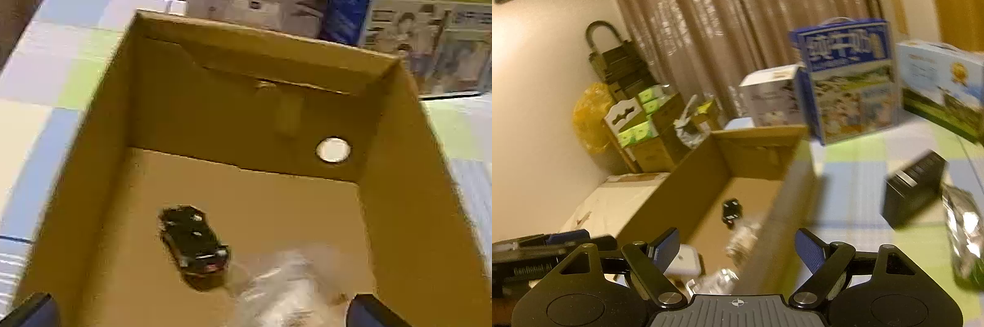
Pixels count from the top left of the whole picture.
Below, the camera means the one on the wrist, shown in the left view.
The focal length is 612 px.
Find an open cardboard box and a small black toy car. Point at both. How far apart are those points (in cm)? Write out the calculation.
Open cardboard box: at (435, 163), depth ≈ 36.0 cm
Small black toy car: at (194, 248), depth ≈ 41.1 cm
Gap across the image ≈ 16.1 cm
Depth gap = 41.1 − 36.0 = 5.1 cm
Distance = √(gap across the image² + depth gap²) = √(16.1² + 5.1²) = 16.9 cm
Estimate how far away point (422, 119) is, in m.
0.390
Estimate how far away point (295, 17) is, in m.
0.584
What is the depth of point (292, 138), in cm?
50.5
